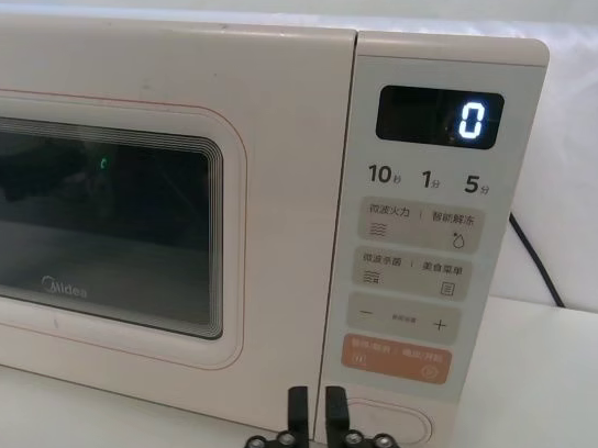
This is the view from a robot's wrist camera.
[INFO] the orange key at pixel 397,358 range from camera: 24.0 centimeters
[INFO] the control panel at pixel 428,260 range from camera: 21.5 centimeters
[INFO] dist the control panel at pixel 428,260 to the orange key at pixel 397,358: 6.1 centimeters
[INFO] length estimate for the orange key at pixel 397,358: 5.9 centimeters
